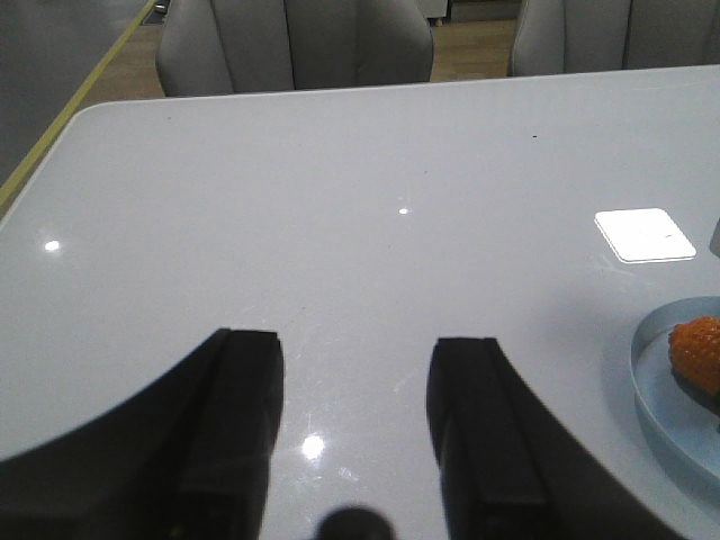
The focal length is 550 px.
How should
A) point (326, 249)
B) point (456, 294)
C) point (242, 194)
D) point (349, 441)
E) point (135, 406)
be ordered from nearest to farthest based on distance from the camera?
point (135, 406) < point (349, 441) < point (456, 294) < point (326, 249) < point (242, 194)

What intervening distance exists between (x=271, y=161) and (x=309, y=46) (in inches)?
18.69

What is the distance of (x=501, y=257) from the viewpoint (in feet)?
1.753

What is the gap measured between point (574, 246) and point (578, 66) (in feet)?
1.955

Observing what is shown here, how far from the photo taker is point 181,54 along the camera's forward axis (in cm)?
95.3

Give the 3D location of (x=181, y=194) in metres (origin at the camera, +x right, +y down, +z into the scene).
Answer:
(-0.206, -0.058, 0.636)

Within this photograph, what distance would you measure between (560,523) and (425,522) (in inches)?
12.29

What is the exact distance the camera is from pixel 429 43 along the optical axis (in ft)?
3.258

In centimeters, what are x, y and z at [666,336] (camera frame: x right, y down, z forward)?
(24.7, 7.4, 45.0)

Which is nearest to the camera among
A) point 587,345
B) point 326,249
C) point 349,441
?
point 349,441

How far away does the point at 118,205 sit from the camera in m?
0.622

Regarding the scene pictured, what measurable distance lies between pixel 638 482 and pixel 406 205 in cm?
34.1

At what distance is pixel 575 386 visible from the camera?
41.8 centimetres

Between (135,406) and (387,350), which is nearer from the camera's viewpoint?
(135,406)

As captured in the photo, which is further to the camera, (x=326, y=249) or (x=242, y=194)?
(x=242, y=194)

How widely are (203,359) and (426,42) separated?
982 mm

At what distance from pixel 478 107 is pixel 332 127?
0.211 meters

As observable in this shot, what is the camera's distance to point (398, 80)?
1.037 m

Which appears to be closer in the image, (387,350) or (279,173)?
(387,350)

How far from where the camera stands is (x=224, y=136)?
0.739m

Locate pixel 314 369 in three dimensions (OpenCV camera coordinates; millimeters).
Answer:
(-37, 99, 437)

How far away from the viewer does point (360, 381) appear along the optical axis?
42.6 centimetres

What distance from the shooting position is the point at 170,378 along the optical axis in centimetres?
9.1
